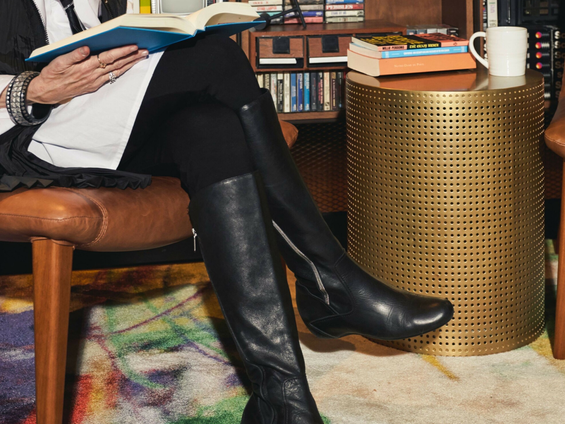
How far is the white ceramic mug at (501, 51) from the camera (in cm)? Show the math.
Endpoints: (468, 45), (527, 45)
True size ≈ 13.7 cm
Apparent size = 527 - 468 = 59 px
Focal length ≈ 930 px
Depth = focal length · true size / apparent size = 930 · 13.7 / 59 = 215.9 cm
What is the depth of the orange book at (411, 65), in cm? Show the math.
Endpoints: (347, 62), (476, 65)
True size ≈ 31.2 cm
Apparent size = √((476 - 347)² + (65 - 62)²) = 129 px
Depth = focal length · true size / apparent size = 930 · 31.2 / 129 = 224.9 cm
